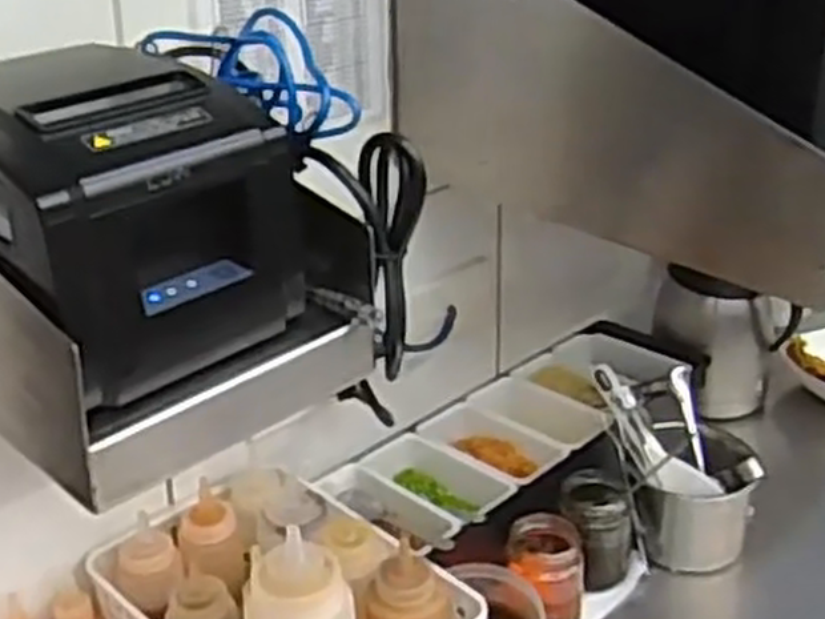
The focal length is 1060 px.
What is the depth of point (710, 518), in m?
0.96
